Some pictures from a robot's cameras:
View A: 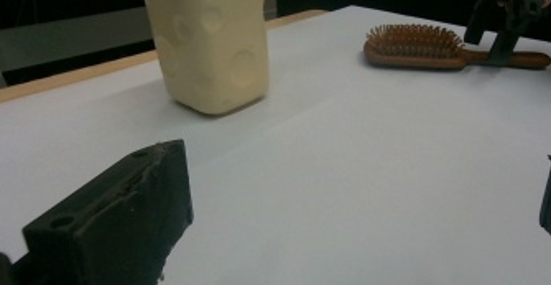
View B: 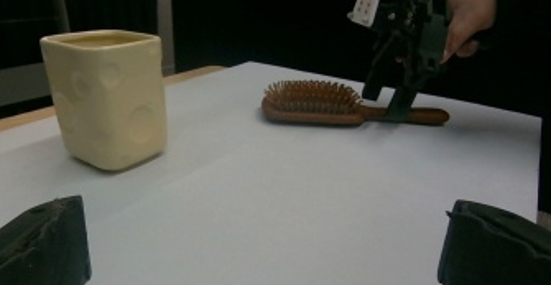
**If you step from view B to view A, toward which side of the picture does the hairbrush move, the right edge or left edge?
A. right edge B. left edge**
A

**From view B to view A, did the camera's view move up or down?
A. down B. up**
A

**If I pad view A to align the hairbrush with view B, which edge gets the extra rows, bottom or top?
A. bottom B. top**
B

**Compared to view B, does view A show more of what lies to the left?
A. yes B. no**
A

